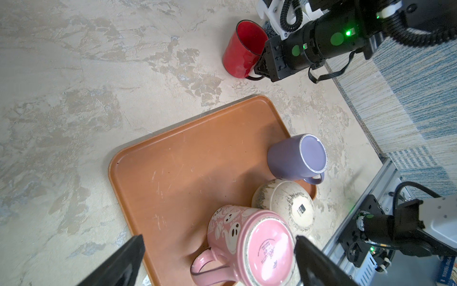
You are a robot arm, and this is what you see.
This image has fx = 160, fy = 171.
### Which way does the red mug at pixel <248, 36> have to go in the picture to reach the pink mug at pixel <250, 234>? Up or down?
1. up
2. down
2

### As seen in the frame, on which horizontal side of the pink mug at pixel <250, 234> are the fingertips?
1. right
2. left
2

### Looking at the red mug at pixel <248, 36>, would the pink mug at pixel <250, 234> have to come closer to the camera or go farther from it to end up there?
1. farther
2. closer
1

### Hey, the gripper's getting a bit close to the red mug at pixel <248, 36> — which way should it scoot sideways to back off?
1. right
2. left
2

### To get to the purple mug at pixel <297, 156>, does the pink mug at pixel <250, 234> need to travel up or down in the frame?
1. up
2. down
1

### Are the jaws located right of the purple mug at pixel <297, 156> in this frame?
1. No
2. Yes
1

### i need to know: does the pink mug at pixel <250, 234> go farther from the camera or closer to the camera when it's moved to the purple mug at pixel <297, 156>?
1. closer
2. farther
2

